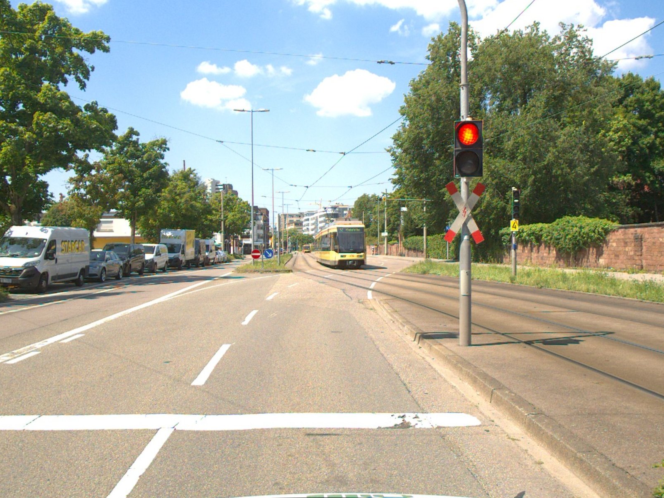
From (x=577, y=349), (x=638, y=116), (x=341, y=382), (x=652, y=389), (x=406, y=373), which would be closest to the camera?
(x=652, y=389)

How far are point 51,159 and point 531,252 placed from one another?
28.4 metres

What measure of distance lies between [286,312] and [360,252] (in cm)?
3109

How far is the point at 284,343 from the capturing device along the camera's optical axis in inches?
416

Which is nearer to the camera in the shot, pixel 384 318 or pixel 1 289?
pixel 384 318

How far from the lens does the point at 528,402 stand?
5.97 metres

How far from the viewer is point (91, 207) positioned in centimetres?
3920

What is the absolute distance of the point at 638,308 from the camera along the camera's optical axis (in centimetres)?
1472

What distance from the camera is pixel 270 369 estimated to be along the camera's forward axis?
844 centimetres

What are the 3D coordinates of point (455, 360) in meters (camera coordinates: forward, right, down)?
(8.26, 1.52, 1.31)

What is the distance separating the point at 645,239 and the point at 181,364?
993 inches

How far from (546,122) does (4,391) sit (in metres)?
45.0

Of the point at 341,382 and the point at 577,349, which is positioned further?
the point at 577,349

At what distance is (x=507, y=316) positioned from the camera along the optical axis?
44.2ft

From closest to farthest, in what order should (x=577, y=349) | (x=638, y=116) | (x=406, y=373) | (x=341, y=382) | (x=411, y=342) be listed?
(x=341, y=382) → (x=406, y=373) → (x=577, y=349) → (x=411, y=342) → (x=638, y=116)

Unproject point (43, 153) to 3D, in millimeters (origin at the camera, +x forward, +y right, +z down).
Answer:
(28392, -12302, -3882)

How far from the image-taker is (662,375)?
719 cm

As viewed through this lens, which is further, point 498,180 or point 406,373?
point 498,180

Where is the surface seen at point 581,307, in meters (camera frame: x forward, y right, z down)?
(15.37, 5.70, 1.27)

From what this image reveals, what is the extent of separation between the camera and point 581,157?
154ft

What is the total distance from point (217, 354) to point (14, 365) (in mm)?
2639

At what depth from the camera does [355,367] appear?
28.0 feet

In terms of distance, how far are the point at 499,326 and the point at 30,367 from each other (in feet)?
24.7
